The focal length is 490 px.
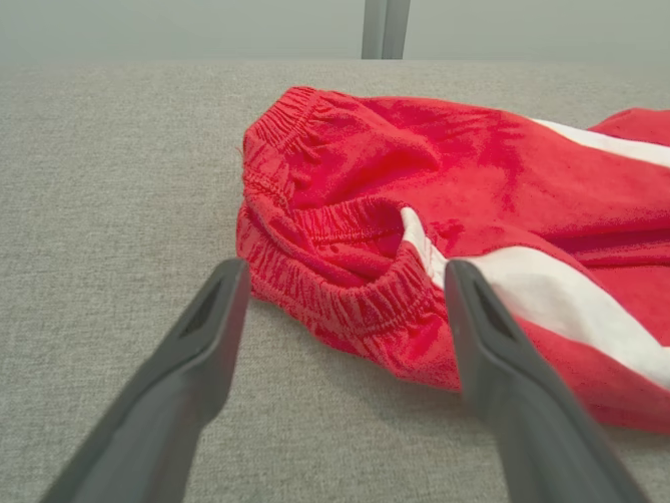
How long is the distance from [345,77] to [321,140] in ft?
0.610

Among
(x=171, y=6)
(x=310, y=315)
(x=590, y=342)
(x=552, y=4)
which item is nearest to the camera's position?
(x=590, y=342)

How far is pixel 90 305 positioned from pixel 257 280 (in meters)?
0.071

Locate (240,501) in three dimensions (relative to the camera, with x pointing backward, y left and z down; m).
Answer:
(-0.153, 0.030, 0.079)

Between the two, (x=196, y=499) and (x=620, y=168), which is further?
(x=620, y=168)

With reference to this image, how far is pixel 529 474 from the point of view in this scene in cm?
6.7

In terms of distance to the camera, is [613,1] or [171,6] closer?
[171,6]

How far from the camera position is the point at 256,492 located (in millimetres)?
155

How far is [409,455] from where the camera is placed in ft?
0.544

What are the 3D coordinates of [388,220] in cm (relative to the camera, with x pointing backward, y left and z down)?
(-20.1, -2.2, -1.3)

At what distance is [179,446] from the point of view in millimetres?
71

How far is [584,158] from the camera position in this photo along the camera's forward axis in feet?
0.713

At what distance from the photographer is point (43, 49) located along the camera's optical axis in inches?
26.70

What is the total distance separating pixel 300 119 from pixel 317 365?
4.47 inches

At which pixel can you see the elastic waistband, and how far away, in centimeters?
[332, 296], 15.9 centimeters

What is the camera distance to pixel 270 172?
0.619 ft

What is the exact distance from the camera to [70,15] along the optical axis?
65.5 centimetres

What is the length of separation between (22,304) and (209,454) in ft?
0.344
